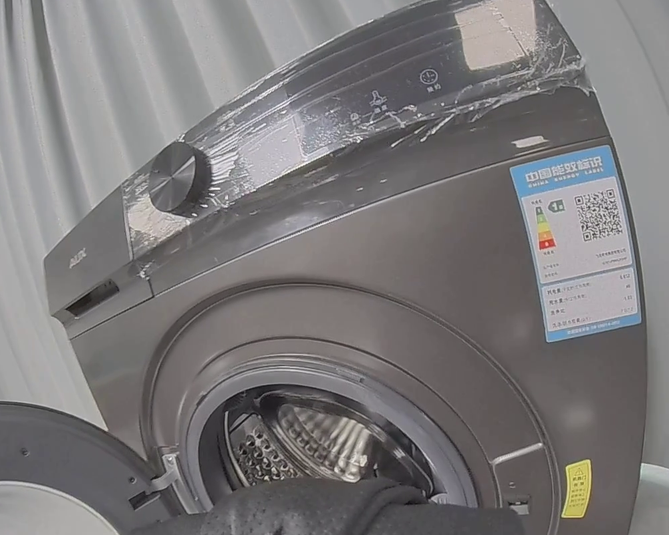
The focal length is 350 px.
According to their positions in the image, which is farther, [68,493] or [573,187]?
[68,493]

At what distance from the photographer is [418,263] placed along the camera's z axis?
0.768 ft

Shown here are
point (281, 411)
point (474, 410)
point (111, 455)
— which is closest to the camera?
point (474, 410)

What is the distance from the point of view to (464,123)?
21.2 centimetres

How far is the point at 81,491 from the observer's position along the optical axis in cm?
26.2

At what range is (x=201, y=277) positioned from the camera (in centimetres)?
28.8

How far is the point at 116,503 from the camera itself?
283 millimetres

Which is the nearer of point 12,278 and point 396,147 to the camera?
point 396,147

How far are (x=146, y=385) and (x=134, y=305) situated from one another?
0.325 feet

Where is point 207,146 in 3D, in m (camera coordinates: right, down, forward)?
(-0.099, -0.103, 0.274)

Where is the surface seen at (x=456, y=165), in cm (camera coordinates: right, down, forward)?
(7.6, -6.5, 21.9)

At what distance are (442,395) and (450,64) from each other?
22.2cm

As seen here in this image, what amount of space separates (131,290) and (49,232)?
1172 millimetres

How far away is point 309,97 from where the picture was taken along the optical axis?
0.798ft

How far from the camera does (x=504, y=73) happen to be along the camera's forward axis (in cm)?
19.7

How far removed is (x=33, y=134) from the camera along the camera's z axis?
1071 millimetres

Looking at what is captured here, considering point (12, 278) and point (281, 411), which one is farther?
point (12, 278)

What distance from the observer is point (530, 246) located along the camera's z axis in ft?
0.690

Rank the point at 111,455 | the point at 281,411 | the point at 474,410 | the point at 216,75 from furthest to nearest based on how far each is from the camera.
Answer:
the point at 216,75 > the point at 281,411 > the point at 111,455 > the point at 474,410

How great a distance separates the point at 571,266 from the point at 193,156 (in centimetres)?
27.6

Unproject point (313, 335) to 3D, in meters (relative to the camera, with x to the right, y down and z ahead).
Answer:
(-0.016, 0.054, 0.274)

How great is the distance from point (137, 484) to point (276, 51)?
970 mm

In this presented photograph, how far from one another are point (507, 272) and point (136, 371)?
1.221 ft
